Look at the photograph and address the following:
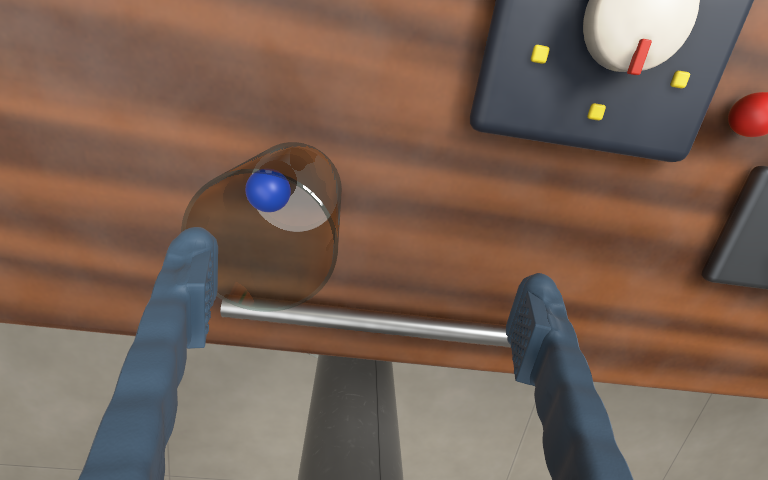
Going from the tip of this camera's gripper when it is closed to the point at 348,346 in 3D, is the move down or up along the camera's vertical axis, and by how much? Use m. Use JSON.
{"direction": "down", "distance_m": 0.073}

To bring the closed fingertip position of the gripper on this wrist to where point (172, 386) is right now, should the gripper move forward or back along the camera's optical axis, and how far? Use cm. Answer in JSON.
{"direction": "back", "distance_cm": 7.7}

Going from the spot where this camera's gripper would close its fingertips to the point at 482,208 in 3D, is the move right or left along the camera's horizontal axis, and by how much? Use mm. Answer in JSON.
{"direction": "right", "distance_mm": 81}

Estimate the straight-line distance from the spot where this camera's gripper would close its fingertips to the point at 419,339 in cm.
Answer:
19.2

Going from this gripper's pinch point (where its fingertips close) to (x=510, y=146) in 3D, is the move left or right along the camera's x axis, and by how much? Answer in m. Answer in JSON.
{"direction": "right", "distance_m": 0.097}

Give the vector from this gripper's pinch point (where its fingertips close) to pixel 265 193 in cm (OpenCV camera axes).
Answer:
(-7.0, -4.8, 8.4)

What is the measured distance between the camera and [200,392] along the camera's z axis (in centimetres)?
129.0

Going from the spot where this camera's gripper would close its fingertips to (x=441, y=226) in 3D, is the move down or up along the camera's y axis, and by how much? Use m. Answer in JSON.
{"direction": "up", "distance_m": 0.029}

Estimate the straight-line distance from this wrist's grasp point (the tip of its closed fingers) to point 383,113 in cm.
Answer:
15.0

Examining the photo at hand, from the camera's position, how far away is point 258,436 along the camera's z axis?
4.489ft

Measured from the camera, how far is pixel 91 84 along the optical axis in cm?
26.6

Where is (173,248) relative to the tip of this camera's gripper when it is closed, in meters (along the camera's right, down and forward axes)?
(-0.070, -0.016, -0.028)

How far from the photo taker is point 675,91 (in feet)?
0.88

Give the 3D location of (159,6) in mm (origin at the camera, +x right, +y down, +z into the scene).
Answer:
(-139, -144, 252)

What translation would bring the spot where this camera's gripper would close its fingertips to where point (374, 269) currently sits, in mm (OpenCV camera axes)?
(-2, 5, 149)

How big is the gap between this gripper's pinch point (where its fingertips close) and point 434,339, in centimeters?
17.8

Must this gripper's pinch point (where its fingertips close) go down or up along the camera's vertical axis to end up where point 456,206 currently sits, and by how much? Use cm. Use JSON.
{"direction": "up", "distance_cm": 4.4}

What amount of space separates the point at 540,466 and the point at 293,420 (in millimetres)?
906

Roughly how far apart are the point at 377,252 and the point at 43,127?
9.63 inches

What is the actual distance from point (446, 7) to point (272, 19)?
11.0 centimetres
